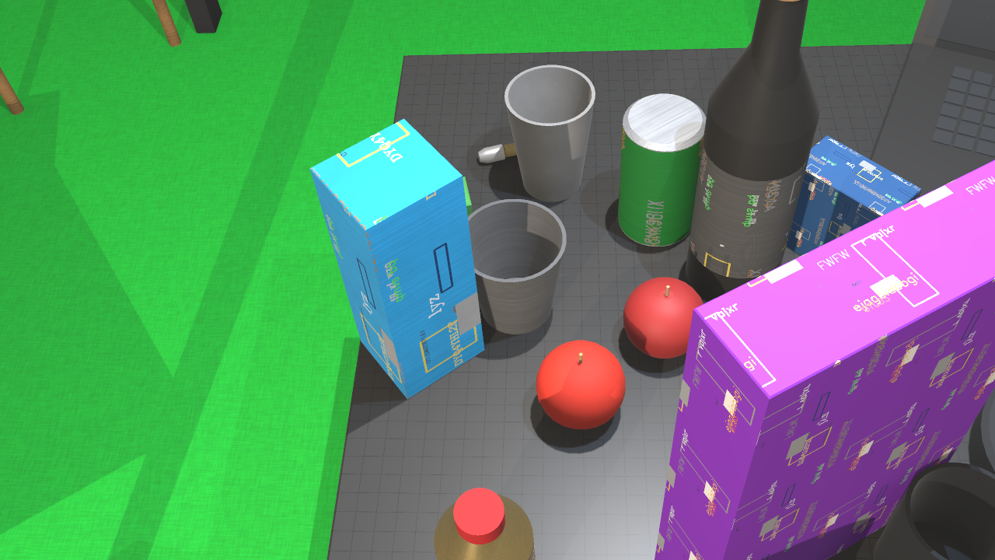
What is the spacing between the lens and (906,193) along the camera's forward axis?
29.96 inches

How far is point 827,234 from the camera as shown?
0.81m

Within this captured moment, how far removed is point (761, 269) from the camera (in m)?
0.78

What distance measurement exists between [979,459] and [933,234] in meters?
0.30

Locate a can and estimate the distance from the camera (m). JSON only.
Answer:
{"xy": [659, 168], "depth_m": 0.785}

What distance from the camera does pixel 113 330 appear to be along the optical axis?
182.7cm

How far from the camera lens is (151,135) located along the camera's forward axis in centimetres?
214.9

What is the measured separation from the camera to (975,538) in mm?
668

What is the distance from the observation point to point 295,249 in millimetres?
1923

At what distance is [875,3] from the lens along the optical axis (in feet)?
7.47

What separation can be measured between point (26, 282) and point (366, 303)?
1.43 meters

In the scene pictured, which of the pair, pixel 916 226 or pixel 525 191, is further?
pixel 525 191

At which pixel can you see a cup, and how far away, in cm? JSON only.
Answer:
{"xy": [514, 254], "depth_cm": 83.0}

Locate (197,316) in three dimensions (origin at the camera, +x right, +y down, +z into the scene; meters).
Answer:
(-0.553, 0.067, 1.837)

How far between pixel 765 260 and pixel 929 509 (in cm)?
21.4

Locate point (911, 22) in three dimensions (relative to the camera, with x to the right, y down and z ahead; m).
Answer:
(0.924, -0.575, 2.228)

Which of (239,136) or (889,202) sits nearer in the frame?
(889,202)

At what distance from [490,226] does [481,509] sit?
0.28m

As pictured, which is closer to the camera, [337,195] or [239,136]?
[337,195]
